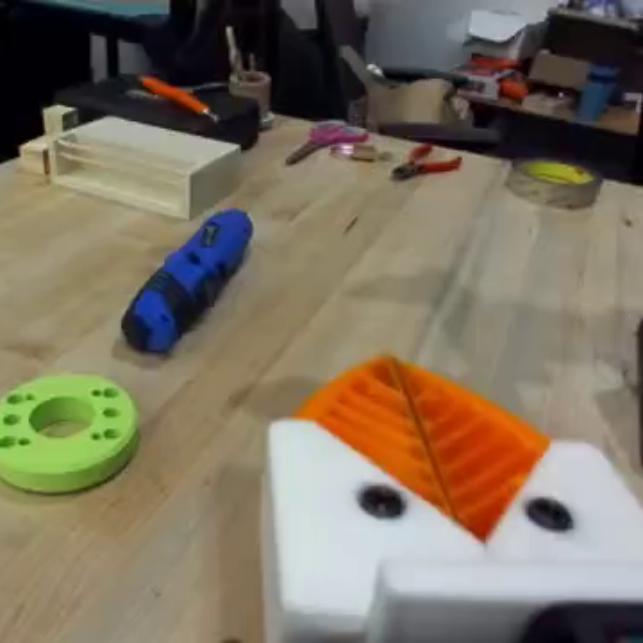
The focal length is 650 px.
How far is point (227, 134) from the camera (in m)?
0.815
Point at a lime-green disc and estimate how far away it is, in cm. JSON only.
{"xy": [61, 431], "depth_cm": 40.0}
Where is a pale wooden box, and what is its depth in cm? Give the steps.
Pixel: (136, 161)
Edges: (51, 146), (232, 187)
Span in pixels = sqrt((232 - 51)^2 + (187 - 146)^2) = 186 px
Physical span ≈ 21.0 cm
Distance from the camera = focal length * physical span / span in pixels = 650 * 21.0 / 186 = 73.4 cm
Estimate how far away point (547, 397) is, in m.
0.464
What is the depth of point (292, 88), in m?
1.587
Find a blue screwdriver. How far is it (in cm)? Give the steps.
Pixel: (192, 281)
Edges: (164, 258), (213, 302)
Span in pixels = sqrt((213 - 164)^2 + (302 - 258)^2) = 66 px
Physical span ≈ 5.3 cm
Distance from the camera = focal length * physical span / span in pixels = 650 * 5.3 / 66 = 52.2 cm
